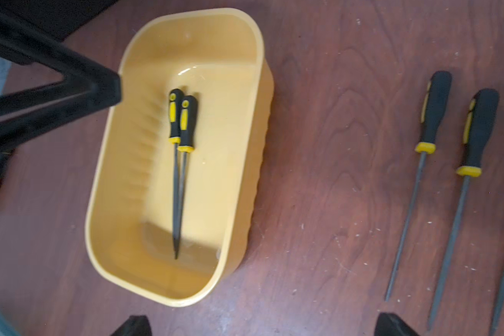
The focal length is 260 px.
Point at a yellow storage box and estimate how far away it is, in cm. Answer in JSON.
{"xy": [198, 52], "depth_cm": 29.2}
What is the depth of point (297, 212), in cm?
24.5
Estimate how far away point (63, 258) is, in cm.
36.5
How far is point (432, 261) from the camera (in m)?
0.201
